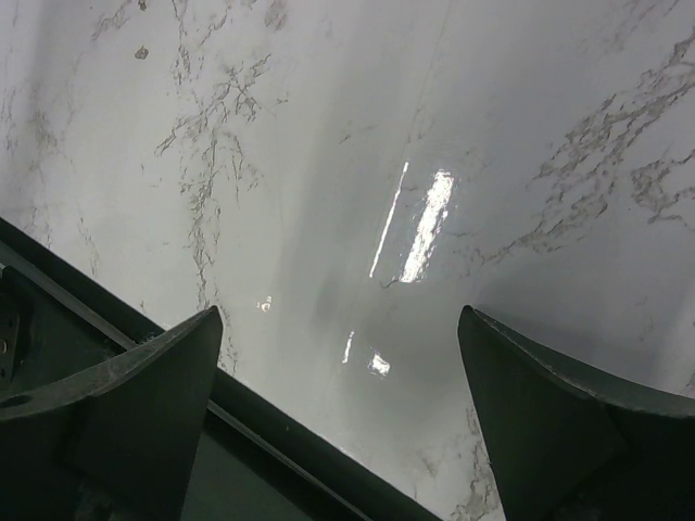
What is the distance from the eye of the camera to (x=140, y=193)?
238 millimetres

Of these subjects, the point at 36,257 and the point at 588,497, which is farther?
the point at 36,257

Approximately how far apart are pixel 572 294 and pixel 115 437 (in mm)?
131

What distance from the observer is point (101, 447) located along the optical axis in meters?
0.077

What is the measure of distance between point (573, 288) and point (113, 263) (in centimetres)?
24.5

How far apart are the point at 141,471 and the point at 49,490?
30 millimetres

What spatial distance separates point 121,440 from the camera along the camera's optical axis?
84 millimetres

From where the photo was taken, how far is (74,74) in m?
0.264

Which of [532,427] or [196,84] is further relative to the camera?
[196,84]

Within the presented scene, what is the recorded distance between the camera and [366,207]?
17.0cm

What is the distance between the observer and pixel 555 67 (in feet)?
0.440

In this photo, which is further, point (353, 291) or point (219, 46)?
point (219, 46)

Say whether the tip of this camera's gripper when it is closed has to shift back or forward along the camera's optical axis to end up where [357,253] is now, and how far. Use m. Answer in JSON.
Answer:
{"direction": "forward", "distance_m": 0.024}

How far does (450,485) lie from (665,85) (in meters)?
0.150

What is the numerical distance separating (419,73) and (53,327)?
28.7 centimetres

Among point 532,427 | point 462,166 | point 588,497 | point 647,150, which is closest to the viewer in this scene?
point 588,497

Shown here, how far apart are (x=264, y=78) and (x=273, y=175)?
0.044m

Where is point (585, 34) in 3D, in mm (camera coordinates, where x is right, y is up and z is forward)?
(74, 70, 130)

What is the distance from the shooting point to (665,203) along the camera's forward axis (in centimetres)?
12.2

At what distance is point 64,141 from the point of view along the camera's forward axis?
0.273 metres

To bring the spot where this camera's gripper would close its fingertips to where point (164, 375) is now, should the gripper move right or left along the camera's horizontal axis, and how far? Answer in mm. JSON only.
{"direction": "left", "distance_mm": 42}

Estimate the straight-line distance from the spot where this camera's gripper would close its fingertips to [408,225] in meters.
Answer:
0.045

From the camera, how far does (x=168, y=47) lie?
221mm

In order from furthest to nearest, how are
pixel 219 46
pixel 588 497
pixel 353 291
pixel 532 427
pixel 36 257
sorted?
pixel 36 257 → pixel 219 46 → pixel 353 291 → pixel 532 427 → pixel 588 497

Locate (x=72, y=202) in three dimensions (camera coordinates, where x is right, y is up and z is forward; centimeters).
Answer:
(-17.8, 3.8, 27.3)

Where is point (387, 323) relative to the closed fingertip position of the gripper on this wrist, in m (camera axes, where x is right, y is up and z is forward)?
(0.018, -0.004, 0.019)

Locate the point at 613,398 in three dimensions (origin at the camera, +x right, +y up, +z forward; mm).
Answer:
(46, -24, 73)
